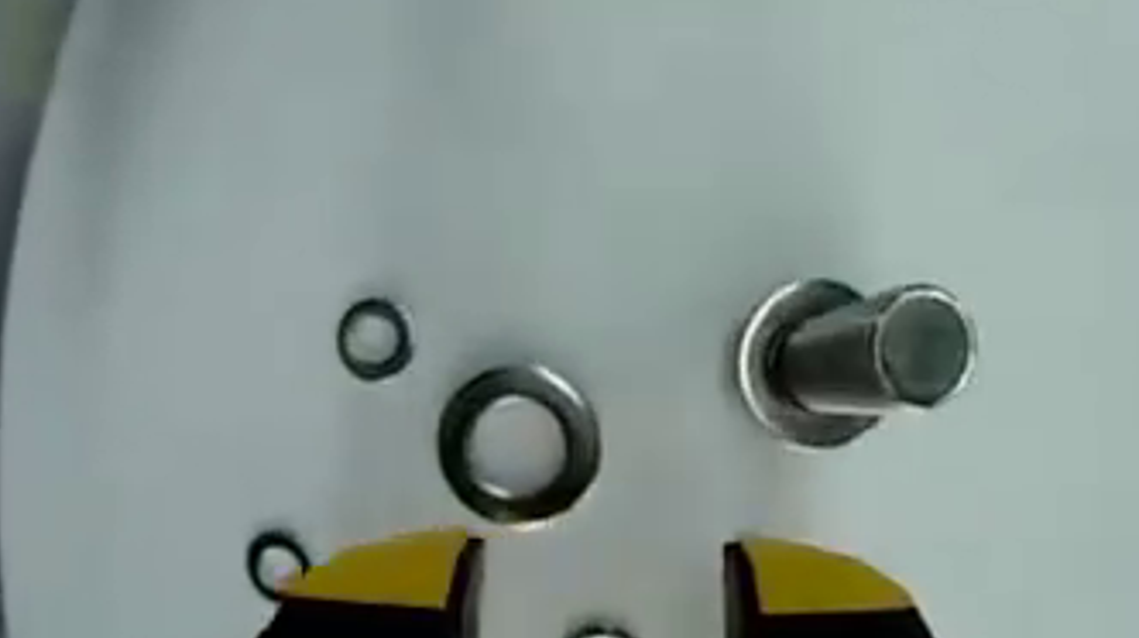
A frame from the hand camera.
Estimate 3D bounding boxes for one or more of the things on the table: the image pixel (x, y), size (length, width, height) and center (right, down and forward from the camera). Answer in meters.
- metal cylindrical pin: [914, 344], [0.019, 0.018, 0.066], [0.050, 0.009, 0.127] m

